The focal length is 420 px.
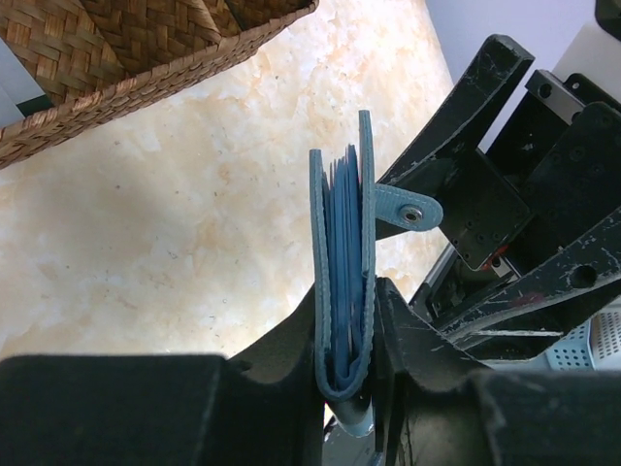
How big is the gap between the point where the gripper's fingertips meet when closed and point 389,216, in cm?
3.3

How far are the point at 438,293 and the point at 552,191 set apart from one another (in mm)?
341

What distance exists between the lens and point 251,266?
30.8cm

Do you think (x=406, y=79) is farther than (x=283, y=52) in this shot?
Yes

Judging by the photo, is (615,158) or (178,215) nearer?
(615,158)

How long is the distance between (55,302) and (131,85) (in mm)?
113

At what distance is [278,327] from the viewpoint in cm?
10.1

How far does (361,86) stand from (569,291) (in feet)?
1.220

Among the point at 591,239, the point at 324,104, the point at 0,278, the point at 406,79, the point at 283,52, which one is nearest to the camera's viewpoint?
the point at 591,239

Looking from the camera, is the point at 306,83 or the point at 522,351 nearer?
the point at 522,351

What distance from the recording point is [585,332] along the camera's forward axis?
722 mm

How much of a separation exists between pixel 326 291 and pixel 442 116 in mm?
117

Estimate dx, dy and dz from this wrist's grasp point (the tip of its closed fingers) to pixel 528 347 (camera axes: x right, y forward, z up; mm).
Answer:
(82, 31, -32)

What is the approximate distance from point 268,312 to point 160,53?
180 millimetres

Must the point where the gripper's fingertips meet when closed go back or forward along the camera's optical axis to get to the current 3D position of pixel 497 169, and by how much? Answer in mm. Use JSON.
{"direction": "forward", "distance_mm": 41}

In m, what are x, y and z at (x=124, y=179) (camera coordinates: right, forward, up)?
(-0.106, 0.252, 0.031)

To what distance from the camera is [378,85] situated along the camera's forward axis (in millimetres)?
489

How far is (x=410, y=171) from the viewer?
18.0 cm

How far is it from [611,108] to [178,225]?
23.6 centimetres

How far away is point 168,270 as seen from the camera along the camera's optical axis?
26.2cm

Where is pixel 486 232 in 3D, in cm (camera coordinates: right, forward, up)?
(8.6, 19.6, 0.0)

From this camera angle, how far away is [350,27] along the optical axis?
46.4 centimetres

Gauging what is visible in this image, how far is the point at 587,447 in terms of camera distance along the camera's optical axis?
2.8 cm

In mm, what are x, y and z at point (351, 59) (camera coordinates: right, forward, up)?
(46, 455, 189)

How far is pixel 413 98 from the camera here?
0.552 m

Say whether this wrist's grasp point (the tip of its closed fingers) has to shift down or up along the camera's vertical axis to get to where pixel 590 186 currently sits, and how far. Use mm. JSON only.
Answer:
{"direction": "up", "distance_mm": 37}

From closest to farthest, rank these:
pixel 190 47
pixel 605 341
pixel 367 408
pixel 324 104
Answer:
pixel 367 408 → pixel 190 47 → pixel 324 104 → pixel 605 341
